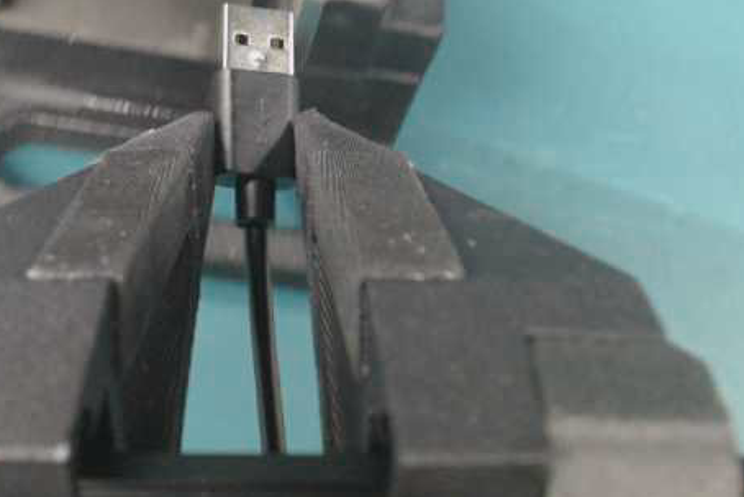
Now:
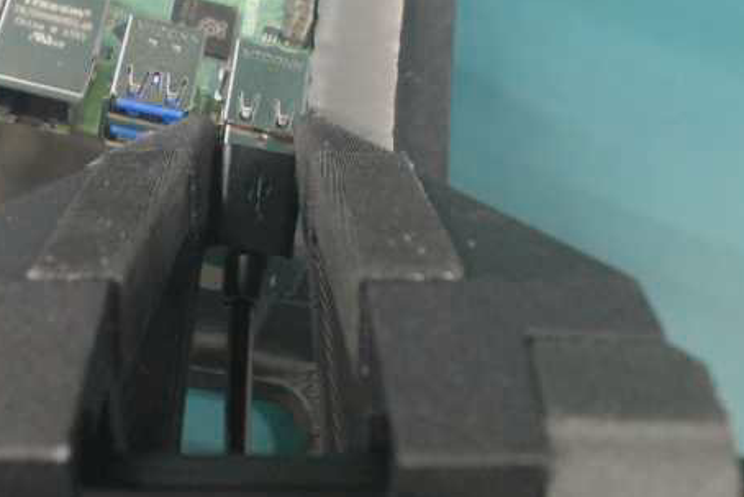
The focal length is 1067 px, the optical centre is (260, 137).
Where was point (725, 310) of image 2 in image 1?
[717, 104]
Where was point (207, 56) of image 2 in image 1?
out of view
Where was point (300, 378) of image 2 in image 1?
hidden
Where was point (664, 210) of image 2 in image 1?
[657, 20]
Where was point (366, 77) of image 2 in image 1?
out of view
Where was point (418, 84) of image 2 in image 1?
out of view
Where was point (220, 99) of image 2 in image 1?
out of view
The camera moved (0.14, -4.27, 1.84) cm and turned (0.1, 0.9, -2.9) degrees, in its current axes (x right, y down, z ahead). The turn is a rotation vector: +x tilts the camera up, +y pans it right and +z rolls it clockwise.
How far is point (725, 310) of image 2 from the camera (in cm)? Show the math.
Same point in image 1: (717, 104)
Lens distortion: small
Without the rotation = (717, 104) rotated by (-0.1, -0.9, 2.9) degrees = (698, 129)
Parallax in y = 129 − 310 = -181 px
Pixels from centre = 129 − 137 = -8 px
Depth = (focal length × move down − pixels from centre × move ahead) ÷ parallax = (1067 × (-4.27) − (-8) × 1.84) ÷ (-181) = (-4556.09 − (-14.72)) ÷ (-181) = -4541.37 ÷ (-181) = 25.1 cm
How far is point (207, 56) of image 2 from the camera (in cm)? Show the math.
Same point in image 1: out of view, so can't triangulate
Depth by eye ≈ 19.2 cm
